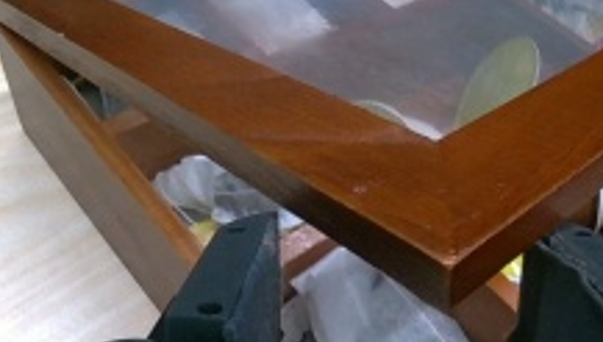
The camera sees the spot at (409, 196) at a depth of 8.6 centimeters.
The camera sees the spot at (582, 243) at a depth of 8.6 centimeters.
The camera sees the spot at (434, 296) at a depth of 7.8 centimeters.
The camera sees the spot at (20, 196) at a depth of 22.7 centimeters.
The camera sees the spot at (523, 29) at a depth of 17.6 centimeters.
